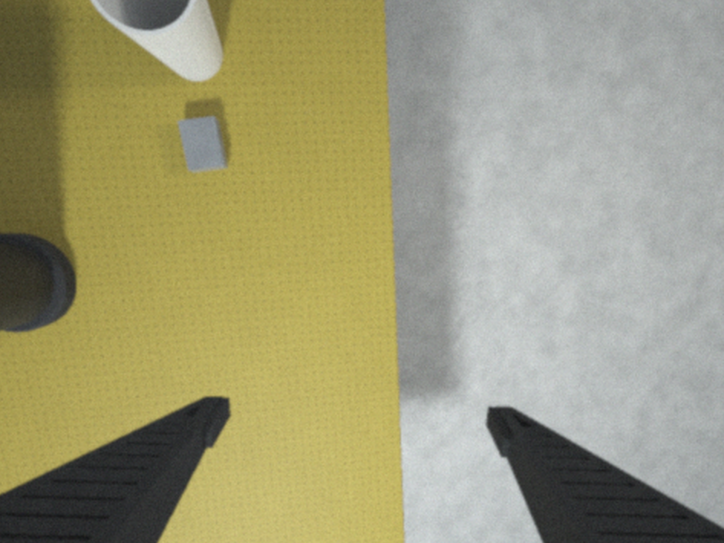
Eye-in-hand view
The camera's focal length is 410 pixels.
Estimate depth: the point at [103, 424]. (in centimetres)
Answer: 40.8 centimetres
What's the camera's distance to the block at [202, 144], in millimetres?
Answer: 377 millimetres
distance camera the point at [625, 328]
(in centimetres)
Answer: 113.8 centimetres
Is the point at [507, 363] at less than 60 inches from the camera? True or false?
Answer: true
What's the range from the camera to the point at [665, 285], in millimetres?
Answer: 1136 millimetres
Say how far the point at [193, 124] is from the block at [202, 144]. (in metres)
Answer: 0.018 metres
